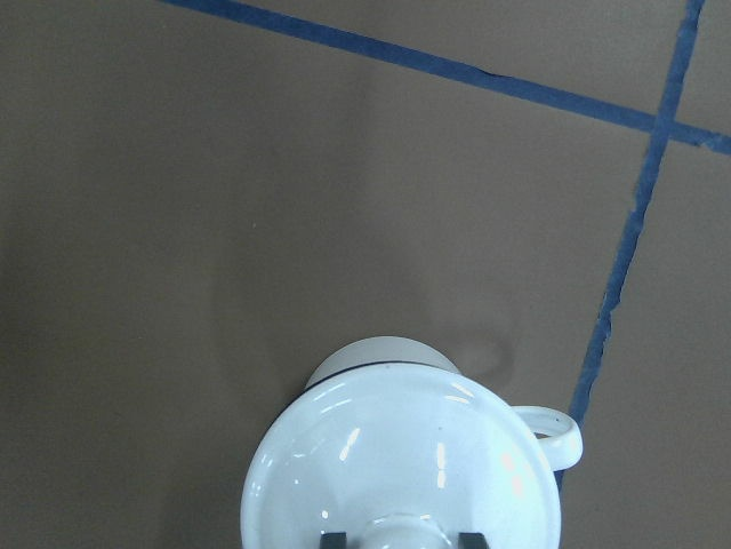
The depth of pixel column 22, row 204 is 28.8 centimetres.
The depth of pixel column 225, row 122 is 28.3 centimetres.
The depth of pixel column 449, row 285 is 28.7 centimetres.
The depth of pixel column 173, row 375 is 29.0 centimetres.
The depth of pixel column 161, row 395 is 29.1 centimetres.
